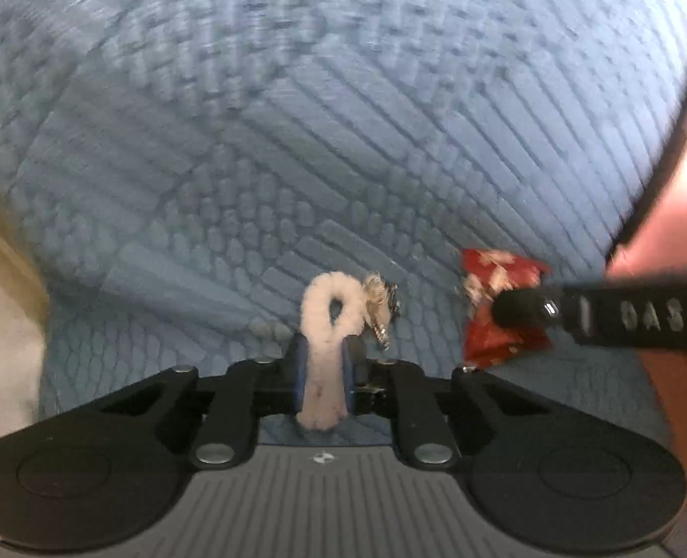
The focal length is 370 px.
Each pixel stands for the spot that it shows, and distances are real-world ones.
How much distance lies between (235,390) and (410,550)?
0.056 m

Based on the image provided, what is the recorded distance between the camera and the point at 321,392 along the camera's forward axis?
0.425 ft

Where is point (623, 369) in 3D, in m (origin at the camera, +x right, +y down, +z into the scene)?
(0.162, 0.054, 0.166)

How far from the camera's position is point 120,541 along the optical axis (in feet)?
0.116

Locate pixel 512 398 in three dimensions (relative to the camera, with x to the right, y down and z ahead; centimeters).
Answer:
(4.1, 2.9, 8.1)

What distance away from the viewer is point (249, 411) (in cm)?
7.4

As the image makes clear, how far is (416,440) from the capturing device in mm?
66

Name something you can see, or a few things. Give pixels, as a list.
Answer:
- small metal charm [382,303]
- blue textured cushion [307,144]
- pouch [489,338]
- fluffy white hair tie [325,338]

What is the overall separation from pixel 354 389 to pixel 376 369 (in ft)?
0.034

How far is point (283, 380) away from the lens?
9.7 centimetres

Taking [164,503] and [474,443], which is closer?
[164,503]

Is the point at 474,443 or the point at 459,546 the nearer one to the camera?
the point at 459,546

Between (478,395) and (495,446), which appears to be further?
(478,395)

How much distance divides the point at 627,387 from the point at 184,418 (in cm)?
23.7

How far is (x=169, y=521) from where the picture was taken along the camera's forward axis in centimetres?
4.2

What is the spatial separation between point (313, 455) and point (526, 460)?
0.038m

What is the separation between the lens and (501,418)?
0.069 metres

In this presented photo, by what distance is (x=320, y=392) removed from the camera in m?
0.129
